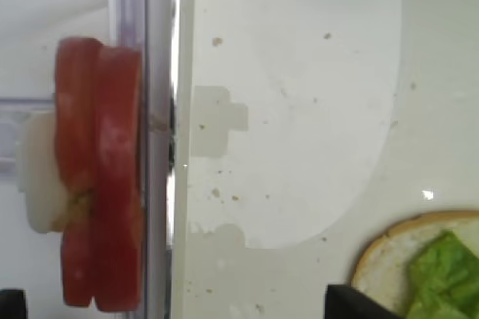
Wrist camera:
[request] Width across the glossy red tomato slice seen at 77,272, please. Give it in inches.
[reply] Around 0.4 inches across.
[request] How far is the glossy red tomato slice seen at 77,272 from me, looking through this camera, in inches?
[reply] Estimated at 6.3 inches.
